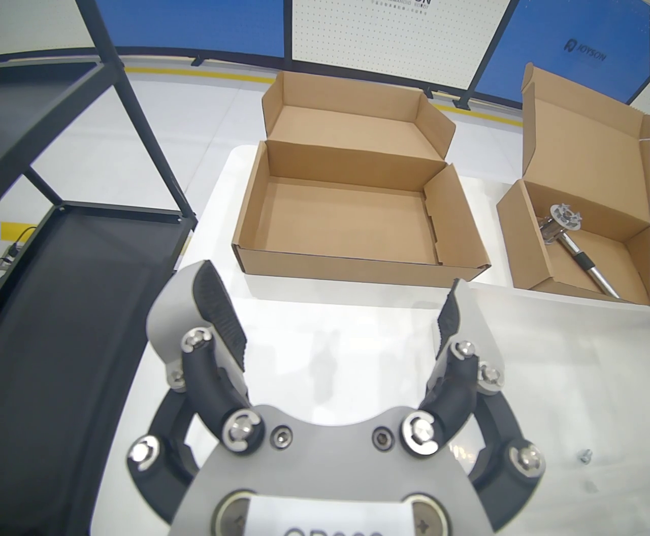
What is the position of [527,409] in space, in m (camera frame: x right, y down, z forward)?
(0.257, 0.176, 0.286)

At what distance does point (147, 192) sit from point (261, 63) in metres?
1.307

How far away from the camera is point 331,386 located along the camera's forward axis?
0.278 m

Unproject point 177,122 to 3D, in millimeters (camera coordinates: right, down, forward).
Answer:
(-886, -902, 1431)

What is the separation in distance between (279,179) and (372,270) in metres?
0.242

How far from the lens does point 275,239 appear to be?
368 mm

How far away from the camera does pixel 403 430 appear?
58 mm

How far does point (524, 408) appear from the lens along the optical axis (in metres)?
0.286

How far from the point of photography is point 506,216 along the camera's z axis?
0.432m

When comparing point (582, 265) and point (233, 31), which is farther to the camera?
point (233, 31)

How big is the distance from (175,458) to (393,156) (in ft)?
1.446

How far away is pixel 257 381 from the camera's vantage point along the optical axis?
0.271 meters

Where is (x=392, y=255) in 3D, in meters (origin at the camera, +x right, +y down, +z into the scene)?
(0.109, -0.022, 0.378)

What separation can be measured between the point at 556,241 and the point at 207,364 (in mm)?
607

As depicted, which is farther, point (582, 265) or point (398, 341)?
point (582, 265)

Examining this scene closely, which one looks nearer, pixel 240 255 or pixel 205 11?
pixel 240 255

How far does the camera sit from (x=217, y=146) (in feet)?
4.458

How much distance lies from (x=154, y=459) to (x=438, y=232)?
42.5 cm

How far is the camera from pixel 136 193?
3.752 feet

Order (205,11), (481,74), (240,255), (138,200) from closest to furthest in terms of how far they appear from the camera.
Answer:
(240,255) < (138,200) < (205,11) < (481,74)

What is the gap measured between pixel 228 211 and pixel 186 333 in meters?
0.346

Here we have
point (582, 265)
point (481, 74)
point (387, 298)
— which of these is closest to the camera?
point (387, 298)

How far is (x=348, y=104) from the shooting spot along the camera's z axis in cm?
50.3
